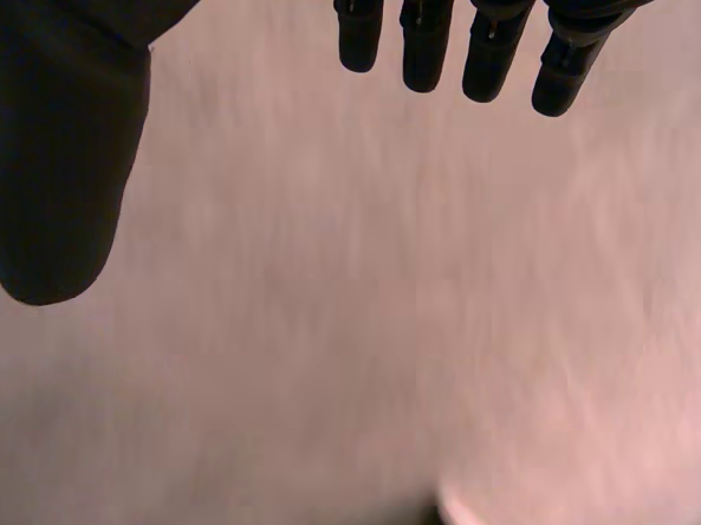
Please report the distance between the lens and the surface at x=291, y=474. 899 mm
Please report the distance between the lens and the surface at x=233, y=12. 539 mm
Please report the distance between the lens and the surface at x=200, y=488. 846 mm
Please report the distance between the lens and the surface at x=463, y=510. 1111 mm
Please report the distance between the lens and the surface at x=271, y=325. 739 mm
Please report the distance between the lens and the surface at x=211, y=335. 714 mm
